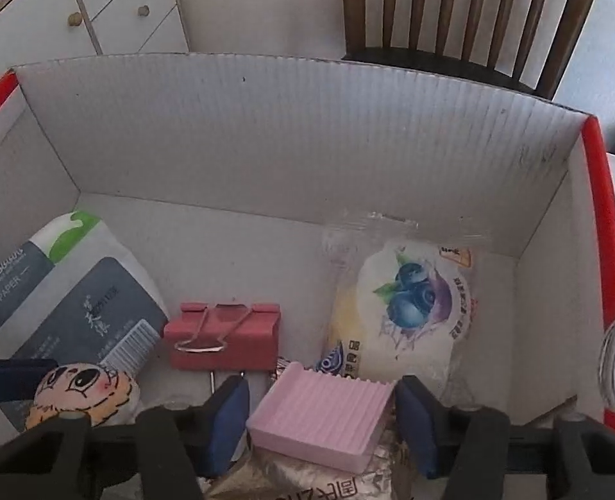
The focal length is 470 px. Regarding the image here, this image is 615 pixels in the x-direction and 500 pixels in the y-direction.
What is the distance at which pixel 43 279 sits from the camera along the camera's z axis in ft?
0.64

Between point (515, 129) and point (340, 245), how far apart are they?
0.381 ft

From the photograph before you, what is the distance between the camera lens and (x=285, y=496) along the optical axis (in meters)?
0.14

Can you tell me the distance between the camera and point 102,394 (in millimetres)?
157

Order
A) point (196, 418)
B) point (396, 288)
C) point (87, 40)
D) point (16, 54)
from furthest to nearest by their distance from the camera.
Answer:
1. point (87, 40)
2. point (16, 54)
3. point (396, 288)
4. point (196, 418)

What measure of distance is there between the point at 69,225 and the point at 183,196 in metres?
0.08

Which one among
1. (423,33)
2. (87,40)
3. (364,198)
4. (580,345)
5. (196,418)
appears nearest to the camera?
(196,418)

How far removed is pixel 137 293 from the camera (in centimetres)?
21.1

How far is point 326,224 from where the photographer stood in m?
0.26

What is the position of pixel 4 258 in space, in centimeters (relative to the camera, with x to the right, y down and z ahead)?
(-16.7, 0.3, 22.5)

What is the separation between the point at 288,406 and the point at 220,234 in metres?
0.15

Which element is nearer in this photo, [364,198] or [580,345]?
[580,345]

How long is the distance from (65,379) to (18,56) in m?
0.57

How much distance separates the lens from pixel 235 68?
0.19 meters

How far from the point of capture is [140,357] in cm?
20.6

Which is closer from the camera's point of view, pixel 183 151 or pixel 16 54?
pixel 183 151

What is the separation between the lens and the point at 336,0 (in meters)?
0.89

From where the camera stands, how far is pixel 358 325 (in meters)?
0.19

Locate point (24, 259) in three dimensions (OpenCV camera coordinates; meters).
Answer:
(-0.129, 0.003, 0.190)

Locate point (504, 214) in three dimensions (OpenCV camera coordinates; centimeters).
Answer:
(9.6, -1.8, 22.0)

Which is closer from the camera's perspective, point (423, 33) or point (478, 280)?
point (478, 280)

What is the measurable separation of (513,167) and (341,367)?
0.11 meters

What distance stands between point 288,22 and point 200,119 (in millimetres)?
854
